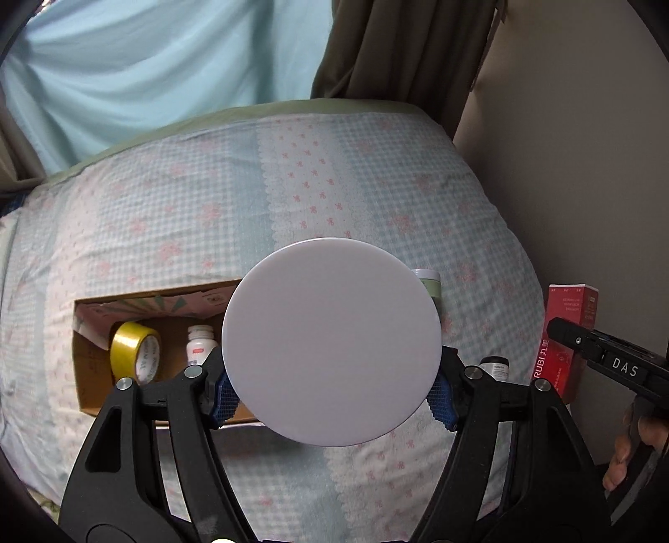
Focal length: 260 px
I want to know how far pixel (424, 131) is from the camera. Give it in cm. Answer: In this image, the depth of pixel (424, 131) is roughly 61.1 centimetres.
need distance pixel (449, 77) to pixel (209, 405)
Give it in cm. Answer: The segment joining pixel (449, 77) and pixel (209, 405) has a length of 90.5 centimetres.
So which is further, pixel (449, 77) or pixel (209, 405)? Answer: Depth comparison of pixel (449, 77) and pixel (209, 405): the farther is pixel (449, 77).
